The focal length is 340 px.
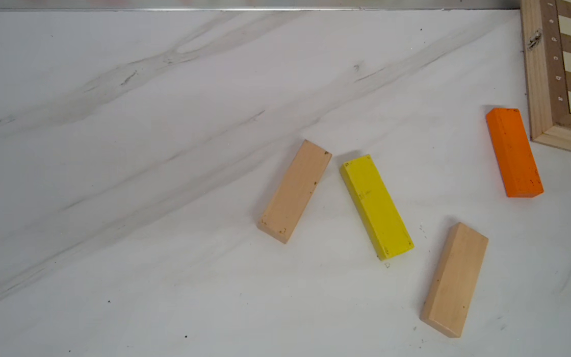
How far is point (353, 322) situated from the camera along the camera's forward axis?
276mm

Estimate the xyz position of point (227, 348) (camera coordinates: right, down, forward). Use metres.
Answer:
(-0.045, 0.122, 0.256)

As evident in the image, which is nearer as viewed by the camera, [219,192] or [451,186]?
[219,192]

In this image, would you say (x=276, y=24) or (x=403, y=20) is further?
(x=403, y=20)

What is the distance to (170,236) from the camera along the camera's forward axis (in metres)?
0.283

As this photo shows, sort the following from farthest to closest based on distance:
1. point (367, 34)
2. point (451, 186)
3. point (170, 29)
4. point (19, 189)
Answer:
point (367, 34), point (170, 29), point (451, 186), point (19, 189)

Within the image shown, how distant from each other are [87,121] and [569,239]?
0.465 metres

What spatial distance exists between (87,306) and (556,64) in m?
0.500

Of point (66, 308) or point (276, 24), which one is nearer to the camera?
point (66, 308)

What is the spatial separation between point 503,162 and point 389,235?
0.151 meters

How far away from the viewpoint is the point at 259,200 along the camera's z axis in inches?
12.06

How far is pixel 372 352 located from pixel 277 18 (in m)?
0.331

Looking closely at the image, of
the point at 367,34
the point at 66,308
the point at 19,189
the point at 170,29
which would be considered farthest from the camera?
the point at 367,34

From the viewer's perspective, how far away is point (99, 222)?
0.280 m

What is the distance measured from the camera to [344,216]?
31.1 cm

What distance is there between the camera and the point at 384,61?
15.35 inches

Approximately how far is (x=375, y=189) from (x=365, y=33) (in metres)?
0.186

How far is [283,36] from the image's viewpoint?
1.261ft

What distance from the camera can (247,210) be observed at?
0.987 feet

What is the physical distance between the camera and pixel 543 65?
38.3 centimetres

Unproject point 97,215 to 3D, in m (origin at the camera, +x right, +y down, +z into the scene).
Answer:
(-0.157, 0.030, 0.282)

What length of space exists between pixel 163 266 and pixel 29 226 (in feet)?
0.367

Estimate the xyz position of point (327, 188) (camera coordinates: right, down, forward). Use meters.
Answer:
(0.038, 0.009, 0.320)
